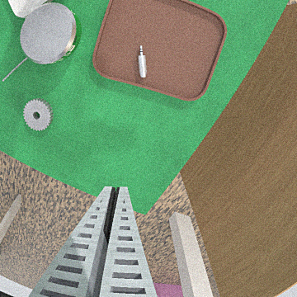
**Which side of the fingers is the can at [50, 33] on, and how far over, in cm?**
Roughly 10.5 centimetres to the left for the can at [50, 33].

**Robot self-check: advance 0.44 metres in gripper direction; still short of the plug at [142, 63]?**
No.

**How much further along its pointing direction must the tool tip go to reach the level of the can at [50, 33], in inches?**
That'd be 6.2 inches.

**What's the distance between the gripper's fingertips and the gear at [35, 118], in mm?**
236 millimetres from the fingertips.

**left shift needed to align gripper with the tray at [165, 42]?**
No.

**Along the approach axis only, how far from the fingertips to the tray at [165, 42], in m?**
Estimated 0.198 metres.

